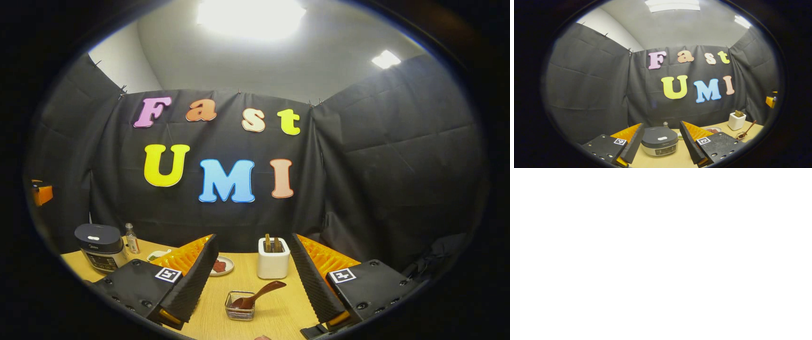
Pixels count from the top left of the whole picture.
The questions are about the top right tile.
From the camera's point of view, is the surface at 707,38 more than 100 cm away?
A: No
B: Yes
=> B
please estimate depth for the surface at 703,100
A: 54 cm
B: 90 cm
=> B
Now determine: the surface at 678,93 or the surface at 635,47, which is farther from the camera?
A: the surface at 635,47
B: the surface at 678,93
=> A
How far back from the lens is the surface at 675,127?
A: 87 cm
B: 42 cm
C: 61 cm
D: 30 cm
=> A
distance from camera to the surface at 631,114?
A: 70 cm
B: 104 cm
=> B
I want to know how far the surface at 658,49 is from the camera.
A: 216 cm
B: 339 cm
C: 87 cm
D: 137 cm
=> D
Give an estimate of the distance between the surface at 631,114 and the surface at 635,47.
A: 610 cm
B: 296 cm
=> B
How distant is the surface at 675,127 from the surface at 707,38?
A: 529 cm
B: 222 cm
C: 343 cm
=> C
